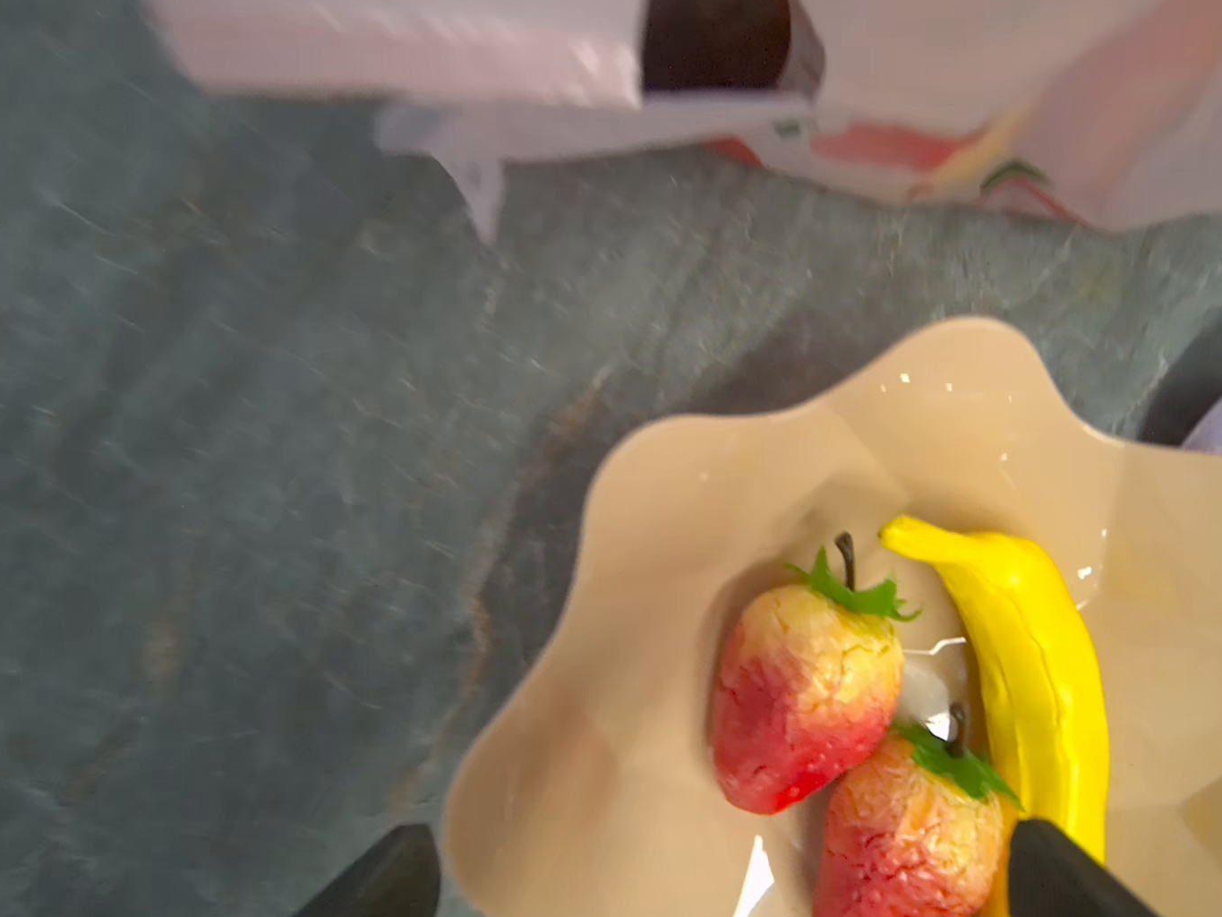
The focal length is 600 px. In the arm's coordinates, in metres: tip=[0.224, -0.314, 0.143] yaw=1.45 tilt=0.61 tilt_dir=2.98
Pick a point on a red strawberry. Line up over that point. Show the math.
Red strawberry: pixel (813, 658)
Where the gripper would land: (693, 729)
Error right in the picture ≈ 0.031 m
Error up in the picture ≈ 0.025 m
Picture right, in the arm's axes = (cos(yaw), sin(yaw)) = (cos(1.45), sin(1.45)) = (0.121, 0.993)
Picture up, in the arm's axes = (-sin(yaw), cos(yaw)) = (-0.993, 0.121)
Move = error right × picture right + error up × picture up = 0.031 × (0.121, 0.993) + 0.025 × (-0.993, 0.121) = (-0.021, 0.034) m
New position = tip + move = (0.224, -0.314) + (-0.021, 0.034) = (0.203, -0.280) m
Length of the move = √((-0.021)² + 0.034²) = 0.040 m
Lined up before the move (within 0.02 m)? 0.040 ≥ 0.02, so no
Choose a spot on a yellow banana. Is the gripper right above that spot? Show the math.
Yellow banana: pixel (1046, 722)
Where the gripper would land: (693, 729)
Error right in the picture ≈ 0.092 m
Error up in the picture ≈ 0.009 m
Picture right, in the arm's axes = (cos(yaw), sin(yaw)) = (cos(1.45), sin(1.45)) = (0.121, 0.993)
Picture up, in the arm's axes = (-sin(yaw), cos(yaw)) = (-0.993, 0.121)
Move = error right × picture right + error up × picture up = 0.092 × (0.121, 0.993) + 0.009 × (-0.993, 0.121) = (0.002, 0.092) m
New position = tip + move = (0.224, -0.314) + (0.002, 0.092) = (0.226, -0.222) m
Length of the move = √(0.002² + 0.092²) = 0.092 m
Lined up (within 0.02 m)? 0.092 ≥ 0.02, so no
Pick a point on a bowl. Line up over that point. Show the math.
Bowl: pixel (645, 890)
Where the gripper would land: (693, 729)
Error right in the picture ≈ -0.015 m
Error up in the picture ≈ -0.042 m
Picture right, in the arm's axes = (cos(yaw), sin(yaw)) = (cos(1.45), sin(1.45)) = (0.121, 0.993)
Picture up, in the arm's axes = (-sin(yaw), cos(yaw)) = (-0.993, 0.121)
Move = error right × picture right + error up × picture up = -0.015 × (0.121, 0.993) + (-0.042) × (-0.993, 0.121) = (0.040, -0.020) m
New position = tip + move = (0.224, -0.314) + (0.040, -0.020) = (0.264, -0.334) m
Length of the move = √(0.040² + (-0.020)²) = 0.045 m
Lined up before the move (within 0.02 m)? 0.045 ≥ 0.02, so no
